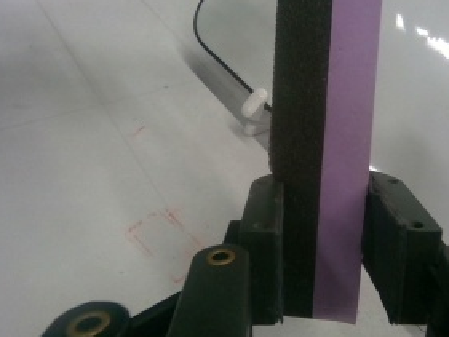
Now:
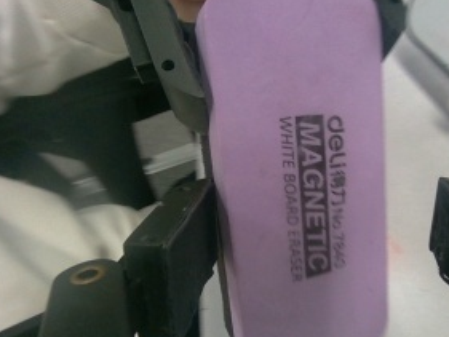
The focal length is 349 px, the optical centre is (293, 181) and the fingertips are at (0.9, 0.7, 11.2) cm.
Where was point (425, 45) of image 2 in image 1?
[213, 53]
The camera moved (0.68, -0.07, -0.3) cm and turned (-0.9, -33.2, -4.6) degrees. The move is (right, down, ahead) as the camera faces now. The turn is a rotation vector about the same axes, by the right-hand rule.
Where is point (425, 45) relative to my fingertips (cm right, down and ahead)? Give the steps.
Match in image 1: (213, 53)
Lens distortion: small, but the parallax is too slight for a reliable depth
Depth by eye ≈ 26.1 cm
Right of the camera ≈ 10.0 cm
Down from the camera ≈ -10.3 cm
From the fingertips = (right, down, depth) − fingertips = (10.0, -10.3, 26.1) − (0.9, 0.7, 11.2) = (9.1, -11.0, 14.9) cm
Is that point where the fingertips would close? no
